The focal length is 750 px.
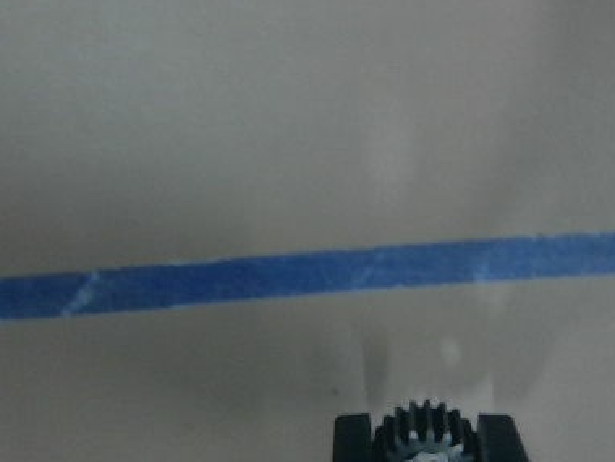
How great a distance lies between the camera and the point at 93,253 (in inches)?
6.55

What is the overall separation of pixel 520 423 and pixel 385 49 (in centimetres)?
9.4

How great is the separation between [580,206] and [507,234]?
0.017 m

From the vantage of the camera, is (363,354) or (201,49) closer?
(201,49)

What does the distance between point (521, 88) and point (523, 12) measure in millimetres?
15

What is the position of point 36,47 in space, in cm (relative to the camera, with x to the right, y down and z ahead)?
(-5.4, -3.7, 15.2)

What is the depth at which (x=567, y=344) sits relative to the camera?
0.562 feet

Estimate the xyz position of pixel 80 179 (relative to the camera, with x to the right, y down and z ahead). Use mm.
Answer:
(-47, -11, 161)

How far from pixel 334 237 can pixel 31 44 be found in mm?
73

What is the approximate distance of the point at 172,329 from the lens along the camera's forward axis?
6.77 inches

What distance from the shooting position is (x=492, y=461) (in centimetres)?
13.2

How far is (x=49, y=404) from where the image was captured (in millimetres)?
178

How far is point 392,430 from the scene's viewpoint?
14.9 centimetres

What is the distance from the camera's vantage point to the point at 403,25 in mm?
149

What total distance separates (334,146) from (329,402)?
61 mm

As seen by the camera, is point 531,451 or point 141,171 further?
point 531,451

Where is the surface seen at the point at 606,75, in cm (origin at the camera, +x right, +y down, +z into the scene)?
(6.2, -3.2, 15.1)

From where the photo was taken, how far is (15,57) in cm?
15.3

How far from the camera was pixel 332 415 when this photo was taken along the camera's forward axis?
178 millimetres

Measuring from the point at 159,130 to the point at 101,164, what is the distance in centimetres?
1.4

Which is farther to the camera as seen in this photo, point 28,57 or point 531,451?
point 531,451
